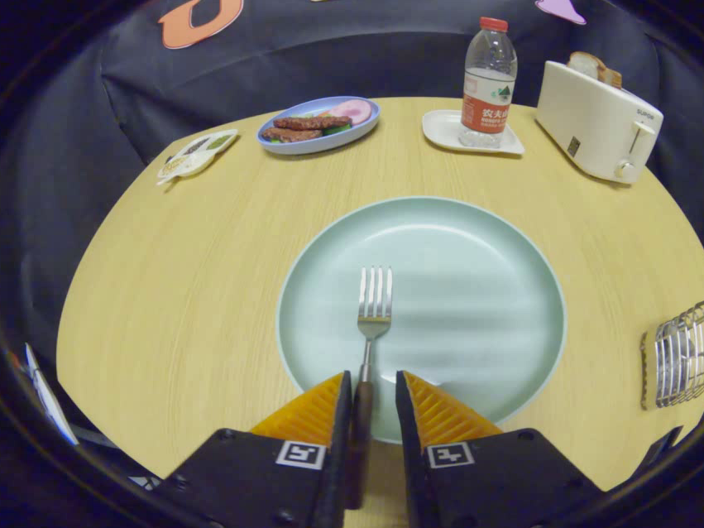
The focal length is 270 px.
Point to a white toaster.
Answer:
(597, 121)

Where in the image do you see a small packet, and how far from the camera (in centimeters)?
(195, 155), 41.2 centimeters

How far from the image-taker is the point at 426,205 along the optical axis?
225mm

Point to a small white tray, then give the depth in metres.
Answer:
(451, 132), 0.337 metres

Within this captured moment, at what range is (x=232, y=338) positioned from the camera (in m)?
0.203

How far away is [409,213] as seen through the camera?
0.753 ft

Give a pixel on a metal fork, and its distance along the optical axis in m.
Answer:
(374,305), 0.197 m

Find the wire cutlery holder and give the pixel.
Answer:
(689,347)

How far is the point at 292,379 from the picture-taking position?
5.91 inches

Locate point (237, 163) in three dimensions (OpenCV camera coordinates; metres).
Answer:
(-0.194, -0.188, 0.384)

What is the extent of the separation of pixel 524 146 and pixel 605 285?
0.907 feet

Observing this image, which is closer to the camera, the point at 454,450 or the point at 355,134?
the point at 454,450

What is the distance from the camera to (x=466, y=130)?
11.49 inches

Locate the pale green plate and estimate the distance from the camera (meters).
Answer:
(486, 288), 0.189 meters

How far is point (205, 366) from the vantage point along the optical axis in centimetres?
19.0

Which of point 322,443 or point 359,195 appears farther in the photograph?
point 359,195

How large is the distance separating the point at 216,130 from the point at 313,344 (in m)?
0.661

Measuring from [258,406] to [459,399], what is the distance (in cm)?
14.6

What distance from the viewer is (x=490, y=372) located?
150 millimetres

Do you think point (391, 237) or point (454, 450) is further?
point (391, 237)

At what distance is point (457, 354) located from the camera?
0.165 meters

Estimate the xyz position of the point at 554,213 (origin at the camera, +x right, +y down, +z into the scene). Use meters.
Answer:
(0.225, -0.065, 0.229)

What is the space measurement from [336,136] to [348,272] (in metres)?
0.227
